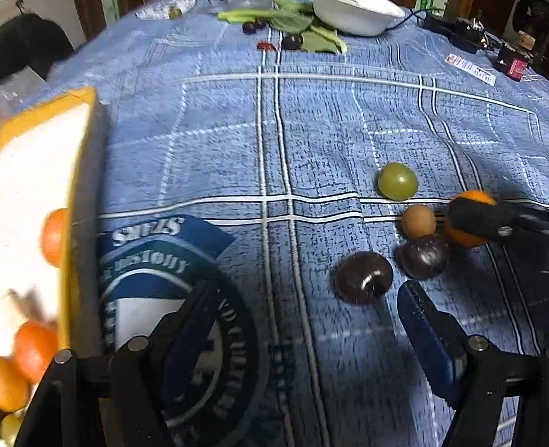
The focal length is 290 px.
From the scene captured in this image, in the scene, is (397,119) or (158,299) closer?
(158,299)

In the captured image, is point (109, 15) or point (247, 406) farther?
point (109, 15)

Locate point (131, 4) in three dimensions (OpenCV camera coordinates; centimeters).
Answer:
(-67.0, -92.5, 87.4)

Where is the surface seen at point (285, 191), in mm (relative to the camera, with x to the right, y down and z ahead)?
(7, -20, 180)

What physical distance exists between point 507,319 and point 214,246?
183 mm

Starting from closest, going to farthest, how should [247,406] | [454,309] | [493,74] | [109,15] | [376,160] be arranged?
[247,406]
[454,309]
[376,160]
[493,74]
[109,15]

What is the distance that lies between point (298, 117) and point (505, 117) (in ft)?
0.79

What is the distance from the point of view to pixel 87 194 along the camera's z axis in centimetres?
15.2

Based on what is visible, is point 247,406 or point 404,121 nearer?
point 247,406

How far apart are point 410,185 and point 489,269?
0.257 feet

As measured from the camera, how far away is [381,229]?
0.543 ft

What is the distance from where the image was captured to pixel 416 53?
0.31 meters

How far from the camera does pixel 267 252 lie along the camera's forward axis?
0.520 feet

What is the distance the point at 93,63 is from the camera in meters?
0.30

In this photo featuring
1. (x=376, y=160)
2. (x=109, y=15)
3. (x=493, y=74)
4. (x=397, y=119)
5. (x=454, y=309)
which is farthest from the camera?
(x=109, y=15)

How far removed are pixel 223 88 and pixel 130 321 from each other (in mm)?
209

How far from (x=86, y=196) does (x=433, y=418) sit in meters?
0.23

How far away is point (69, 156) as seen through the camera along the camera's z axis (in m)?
0.20

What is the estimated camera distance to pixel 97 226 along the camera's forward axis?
167 millimetres

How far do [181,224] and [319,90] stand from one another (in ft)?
0.56

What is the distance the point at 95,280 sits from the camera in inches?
5.49

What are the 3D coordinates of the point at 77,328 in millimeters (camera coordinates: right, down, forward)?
(-86, 46, 97)

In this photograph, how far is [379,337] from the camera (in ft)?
0.42
